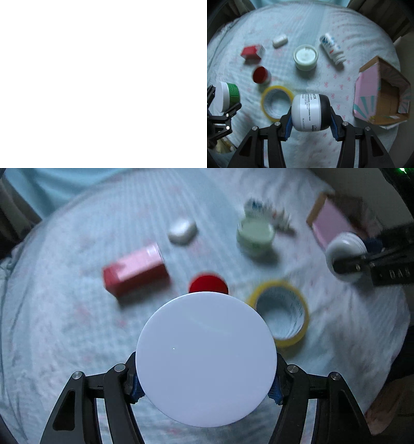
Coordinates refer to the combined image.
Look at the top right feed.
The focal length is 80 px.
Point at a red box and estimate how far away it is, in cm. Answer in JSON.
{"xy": [252, 52], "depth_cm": 19.9}
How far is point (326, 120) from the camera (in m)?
0.086
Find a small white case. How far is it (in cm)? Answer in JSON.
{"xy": [280, 40], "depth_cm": 22.9}
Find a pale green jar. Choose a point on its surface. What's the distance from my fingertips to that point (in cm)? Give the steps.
Where the fingertips would meet: pixel (310, 109), depth ≈ 12.9 cm
Pale green jar: pixel (306, 58), depth ≈ 19.8 cm
Forward = object depth - fingertip depth = 19.8 - 12.9 = 6.9 cm
Right of the fingertips ≈ -1.2 cm
Down from the fingertips ≈ -11.5 cm
Distance = √(forward² + right² + down²) = √(6.9² + (-1.2)² + (-11.5)²) = 13.5 cm
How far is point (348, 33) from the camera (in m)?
0.253
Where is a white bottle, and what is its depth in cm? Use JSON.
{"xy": [332, 49], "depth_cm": 20.2}
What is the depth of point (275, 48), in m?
0.240
